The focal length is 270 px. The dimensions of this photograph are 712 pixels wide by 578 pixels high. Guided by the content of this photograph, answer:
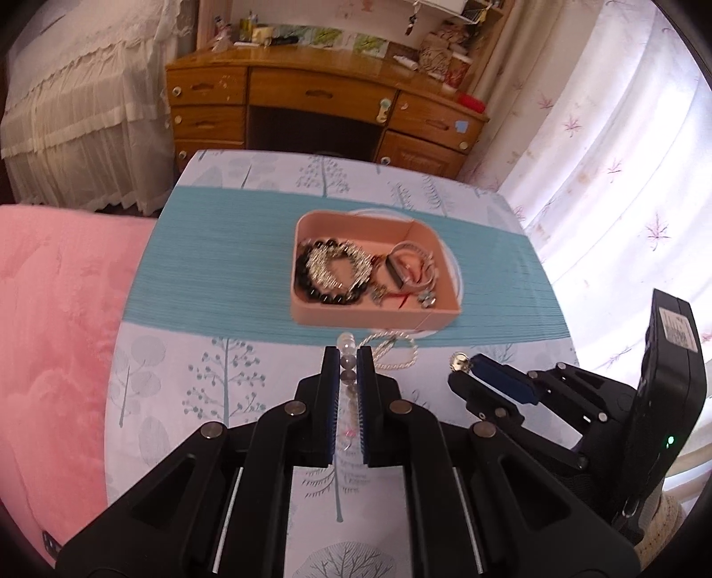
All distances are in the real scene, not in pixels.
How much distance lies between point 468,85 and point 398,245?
3.445ft

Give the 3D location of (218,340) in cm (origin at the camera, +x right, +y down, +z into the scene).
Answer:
(-13.1, 6.0, 24.9)

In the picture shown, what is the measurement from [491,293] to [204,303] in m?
0.383

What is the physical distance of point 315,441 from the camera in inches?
2.73

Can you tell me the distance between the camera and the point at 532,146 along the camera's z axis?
566mm

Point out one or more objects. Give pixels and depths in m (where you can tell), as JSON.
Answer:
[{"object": "teal mat", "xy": [214, 267], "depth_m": 0.292}, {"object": "pink box", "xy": [378, 311], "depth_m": 0.261}, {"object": "sparkly silver bracelet", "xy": [341, 267]}, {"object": "black bead bracelet", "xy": [312, 289]}]

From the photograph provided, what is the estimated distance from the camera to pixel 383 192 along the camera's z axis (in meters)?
0.437

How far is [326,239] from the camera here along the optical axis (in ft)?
1.130

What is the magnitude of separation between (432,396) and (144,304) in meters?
0.334

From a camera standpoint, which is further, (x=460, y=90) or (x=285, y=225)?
(x=460, y=90)

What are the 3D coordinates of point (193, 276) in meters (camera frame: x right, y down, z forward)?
(-0.179, -0.004, 0.279)

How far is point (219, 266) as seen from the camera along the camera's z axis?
29.5 cm

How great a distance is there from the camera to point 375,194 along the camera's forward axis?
1.409ft

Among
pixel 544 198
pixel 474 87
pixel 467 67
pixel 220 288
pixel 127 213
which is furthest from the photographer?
pixel 127 213

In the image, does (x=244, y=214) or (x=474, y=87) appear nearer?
(x=244, y=214)

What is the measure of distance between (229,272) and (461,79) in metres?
1.127

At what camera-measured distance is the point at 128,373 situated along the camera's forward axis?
0.200 metres

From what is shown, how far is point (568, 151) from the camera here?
0.474 meters
